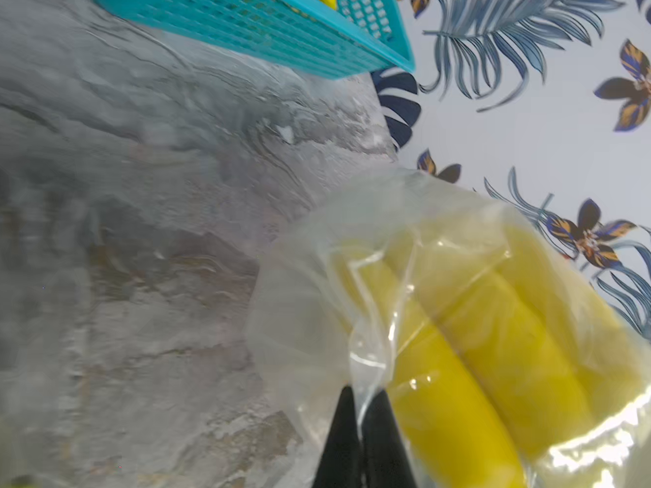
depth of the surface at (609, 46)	0.423 meters
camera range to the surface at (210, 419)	0.211 meters
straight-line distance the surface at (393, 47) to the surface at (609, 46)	0.341 meters
